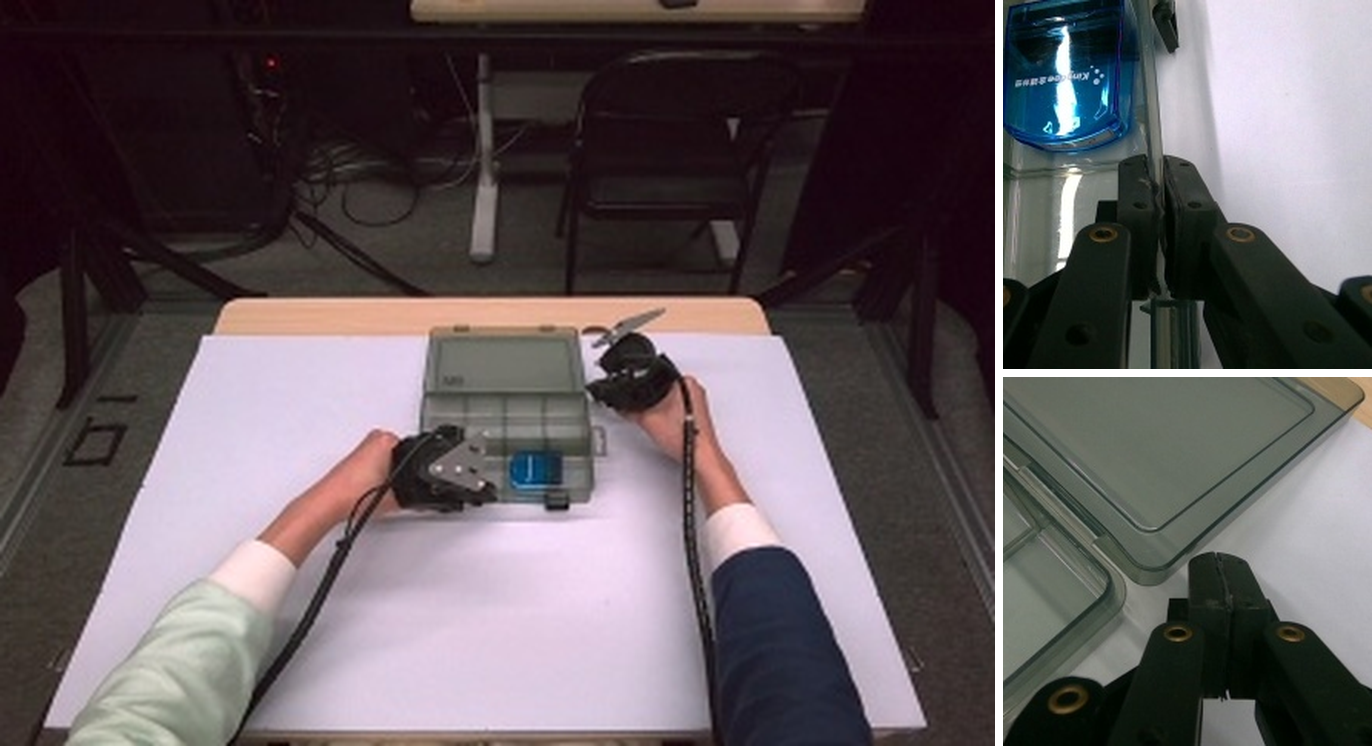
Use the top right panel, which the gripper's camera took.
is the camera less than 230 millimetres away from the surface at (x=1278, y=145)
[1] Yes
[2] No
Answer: 1
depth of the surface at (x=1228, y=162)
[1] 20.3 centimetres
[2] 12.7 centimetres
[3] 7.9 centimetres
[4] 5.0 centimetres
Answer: 2
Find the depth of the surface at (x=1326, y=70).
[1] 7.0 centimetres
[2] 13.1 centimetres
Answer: 2
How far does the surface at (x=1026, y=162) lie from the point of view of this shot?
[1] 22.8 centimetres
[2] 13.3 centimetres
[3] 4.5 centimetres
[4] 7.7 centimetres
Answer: 2
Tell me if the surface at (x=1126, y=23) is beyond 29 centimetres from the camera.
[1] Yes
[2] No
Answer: 2
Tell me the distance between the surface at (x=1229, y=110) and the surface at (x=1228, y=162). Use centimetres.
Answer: 2.1 centimetres
